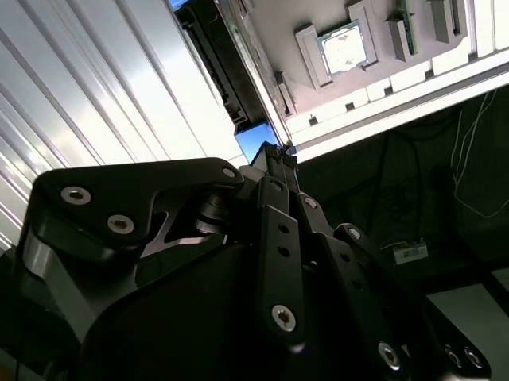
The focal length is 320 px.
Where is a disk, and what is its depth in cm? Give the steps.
Location: (256, 142)
Endpoints: (241, 148), (273, 131)
Size in pixels = √((273 - 241)² + (148 - 131)²) = 36 px
Actual size ≈ 2.0 cm
Distance = focal length · actual size / size in pixels = 320 · 2.0 / 36 = 17.8 cm
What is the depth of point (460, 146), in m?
1.22
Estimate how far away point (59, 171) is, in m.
0.08
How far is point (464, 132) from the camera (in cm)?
119.5
